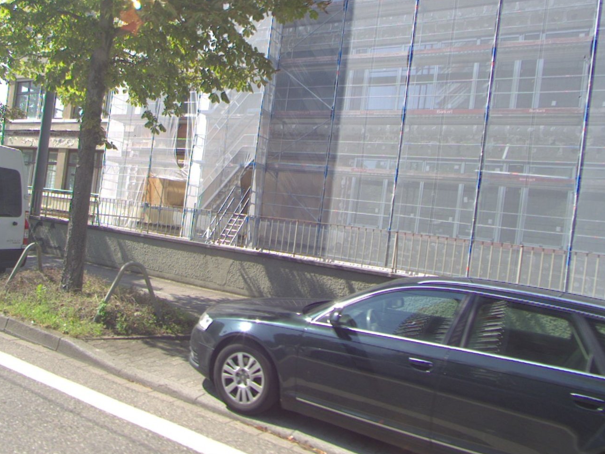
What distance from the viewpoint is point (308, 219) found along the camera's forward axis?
1938cm

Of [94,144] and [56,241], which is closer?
[94,144]

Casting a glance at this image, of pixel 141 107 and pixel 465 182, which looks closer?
pixel 141 107

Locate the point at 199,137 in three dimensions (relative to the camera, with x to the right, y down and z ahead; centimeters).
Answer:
(-429, -354, 1890)

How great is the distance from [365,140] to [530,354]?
1454 cm

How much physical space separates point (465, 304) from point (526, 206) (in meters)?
13.8

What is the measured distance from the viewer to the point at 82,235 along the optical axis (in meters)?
6.50

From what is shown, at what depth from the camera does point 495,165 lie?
647 inches

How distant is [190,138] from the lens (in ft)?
72.9

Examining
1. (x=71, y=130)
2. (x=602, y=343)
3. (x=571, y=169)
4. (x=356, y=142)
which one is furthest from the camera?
(x=71, y=130)

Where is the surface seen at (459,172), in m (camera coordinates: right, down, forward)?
(4.96, -1.69, 15.48)

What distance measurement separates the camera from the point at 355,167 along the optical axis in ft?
60.6

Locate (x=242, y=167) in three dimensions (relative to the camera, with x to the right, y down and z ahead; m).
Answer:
(-2.44, -2.26, 18.42)

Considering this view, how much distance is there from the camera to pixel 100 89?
21.5 feet

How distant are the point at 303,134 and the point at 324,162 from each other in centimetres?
145

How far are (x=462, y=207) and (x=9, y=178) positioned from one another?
45.8 ft

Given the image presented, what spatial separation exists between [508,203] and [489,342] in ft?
38.1

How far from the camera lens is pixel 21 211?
8079 mm

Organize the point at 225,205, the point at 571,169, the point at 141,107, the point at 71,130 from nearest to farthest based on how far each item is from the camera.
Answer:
the point at 141,107 < the point at 571,169 < the point at 225,205 < the point at 71,130

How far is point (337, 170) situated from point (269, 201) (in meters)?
4.17

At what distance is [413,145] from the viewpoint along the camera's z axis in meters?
17.7

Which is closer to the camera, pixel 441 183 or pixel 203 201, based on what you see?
pixel 441 183

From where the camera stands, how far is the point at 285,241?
17.8m
